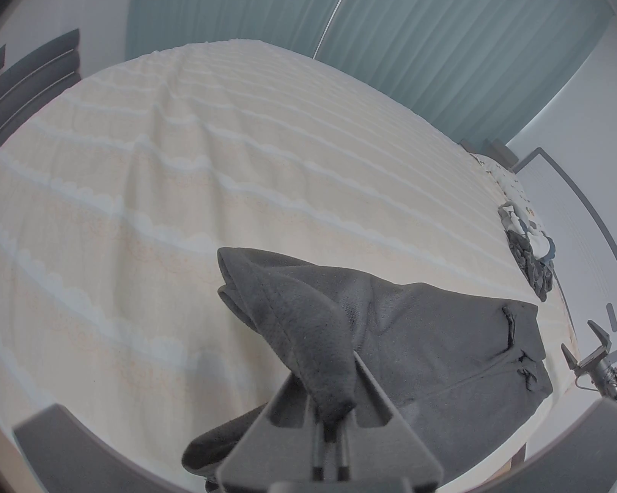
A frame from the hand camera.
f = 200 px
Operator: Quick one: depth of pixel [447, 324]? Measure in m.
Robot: 0.178 m
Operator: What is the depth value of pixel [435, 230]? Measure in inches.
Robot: 10.7 in
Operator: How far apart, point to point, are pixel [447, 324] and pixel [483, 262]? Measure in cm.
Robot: 21.9 cm
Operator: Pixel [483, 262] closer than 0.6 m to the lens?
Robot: yes
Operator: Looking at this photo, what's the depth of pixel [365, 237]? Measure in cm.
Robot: 20.5 cm
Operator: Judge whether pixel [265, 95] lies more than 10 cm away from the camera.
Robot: yes
